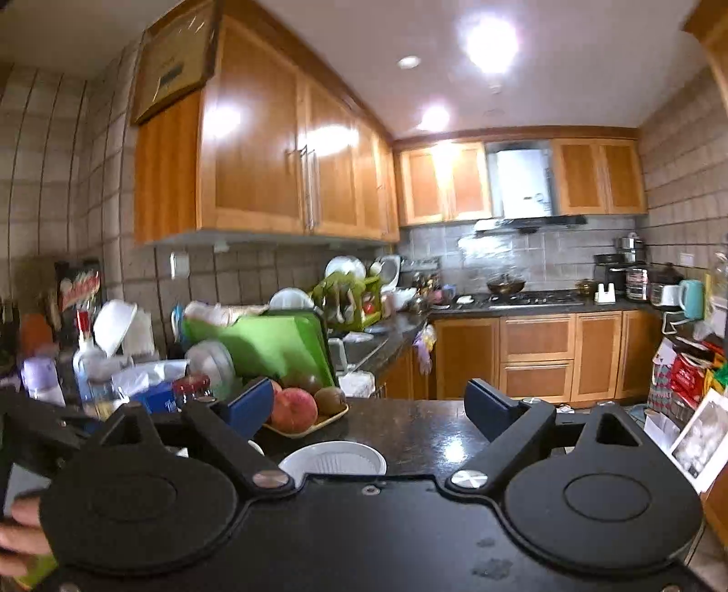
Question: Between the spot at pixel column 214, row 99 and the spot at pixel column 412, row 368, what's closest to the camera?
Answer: the spot at pixel column 214, row 99

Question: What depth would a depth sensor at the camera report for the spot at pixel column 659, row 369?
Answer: 5.4 feet

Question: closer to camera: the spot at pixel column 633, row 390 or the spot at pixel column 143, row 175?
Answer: the spot at pixel column 143, row 175

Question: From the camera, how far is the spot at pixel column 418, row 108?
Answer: 6.7 feet

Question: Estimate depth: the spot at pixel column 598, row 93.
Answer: 5.0 feet

